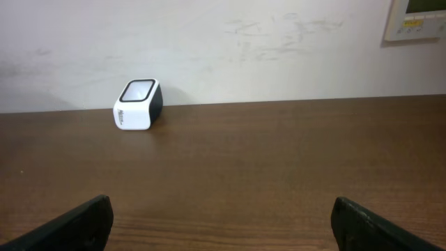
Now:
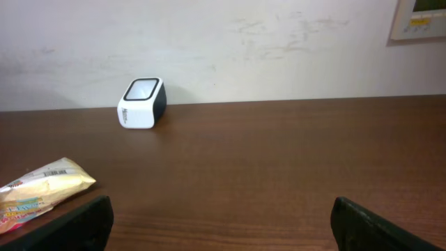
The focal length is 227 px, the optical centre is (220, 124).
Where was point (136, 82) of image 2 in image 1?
[132, 83]
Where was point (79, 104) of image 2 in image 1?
[75, 106]
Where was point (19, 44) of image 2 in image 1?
[13, 45]
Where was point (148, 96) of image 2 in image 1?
[144, 97]
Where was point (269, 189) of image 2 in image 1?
[265, 190]
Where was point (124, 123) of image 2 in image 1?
[120, 124]
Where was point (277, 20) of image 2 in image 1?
[273, 21]
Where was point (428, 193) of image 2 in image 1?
[422, 192]
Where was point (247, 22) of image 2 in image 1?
[243, 23]
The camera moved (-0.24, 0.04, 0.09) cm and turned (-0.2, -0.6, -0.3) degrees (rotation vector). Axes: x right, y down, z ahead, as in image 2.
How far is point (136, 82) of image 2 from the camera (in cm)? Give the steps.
In image 1: (132, 83)
Lens distortion: small
Without the rotation = (132, 83) rotated by (0.2, 0.6, 0.3) degrees = (135, 82)
Disparity in x = 135 - 136 = -1 px, too small to triangulate
Depth by eye ≈ 57.9 cm
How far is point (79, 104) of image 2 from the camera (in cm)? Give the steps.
In image 1: (75, 106)
Lens distortion: small
Without the rotation = (75, 106) rotated by (0.2, 0.6, 0.3) degrees = (78, 105)
Disparity in x = 78 - 79 = -1 px, too small to triangulate
Depth by eye ≈ 69.4 cm
